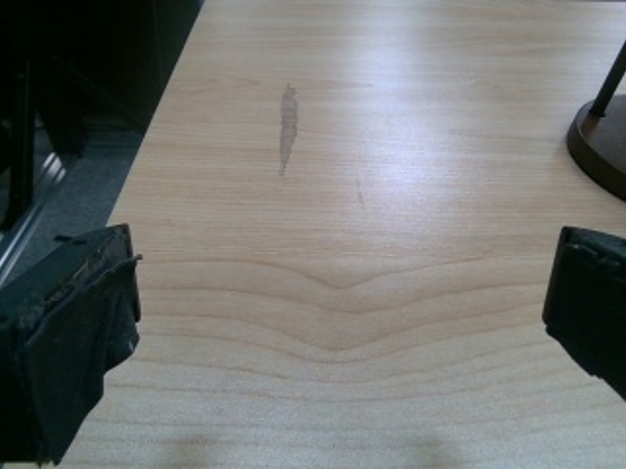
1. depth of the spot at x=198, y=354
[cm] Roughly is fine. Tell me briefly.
The depth of the spot at x=198, y=354 is 13cm.
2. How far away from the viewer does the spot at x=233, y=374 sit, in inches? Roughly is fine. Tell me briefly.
From where the picture was taken, the spot at x=233, y=374 is about 5in away.
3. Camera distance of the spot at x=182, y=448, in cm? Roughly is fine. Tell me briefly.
The spot at x=182, y=448 sits 11cm from the camera.
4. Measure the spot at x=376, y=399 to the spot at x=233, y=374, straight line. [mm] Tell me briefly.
Measured in 3D, the distance from the spot at x=376, y=399 to the spot at x=233, y=374 is 43mm.
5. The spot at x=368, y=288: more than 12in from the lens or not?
nope
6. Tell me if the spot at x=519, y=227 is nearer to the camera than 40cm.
yep
